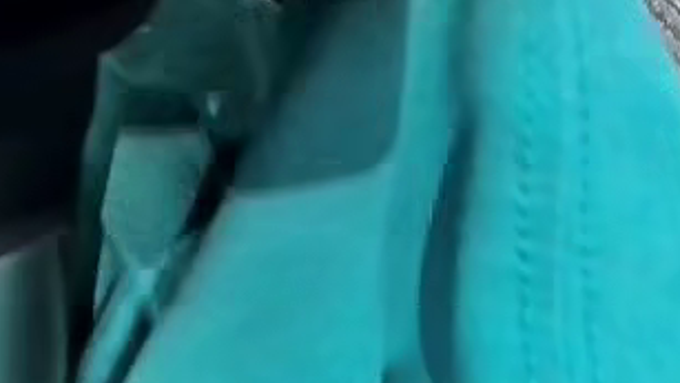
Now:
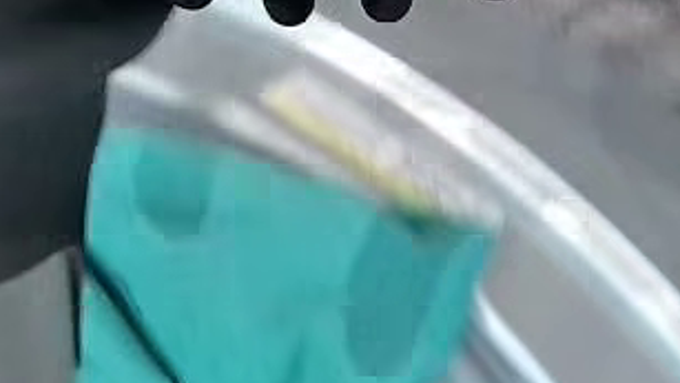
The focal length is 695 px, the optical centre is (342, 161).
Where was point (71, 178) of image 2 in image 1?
on the gripper
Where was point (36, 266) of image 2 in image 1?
on the gripper
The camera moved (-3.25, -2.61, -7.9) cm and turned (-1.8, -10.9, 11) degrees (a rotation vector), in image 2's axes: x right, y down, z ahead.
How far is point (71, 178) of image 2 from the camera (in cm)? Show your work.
In image 1: it moves with the camera, so can't triangulate
Depth by eye ≈ 6.2 cm
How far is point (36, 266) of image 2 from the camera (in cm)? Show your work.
In image 1: it moves with the camera, so can't triangulate
Depth by eye ≈ 6.0 cm
